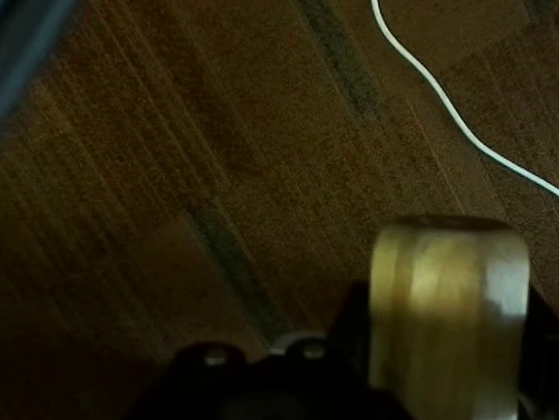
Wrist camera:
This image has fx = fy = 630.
* **distance camera to the pale wooden handle at pixel (448, 279):** 12.5 centimetres
* **the spot at pixel (54, 365) depth (from camera):** 97.4 centimetres
* **depth reading for the spot at pixel (507, 341):** 12.7 centimetres
* **Euclidean distance the spot at pixel (4, 265) to the pale wooden handle at pixel (448, 279):** 93.9 centimetres
* **camera proximity the spot at pixel (337, 241) vs the spot at pixel (512, 347):** The spot at pixel (512, 347)
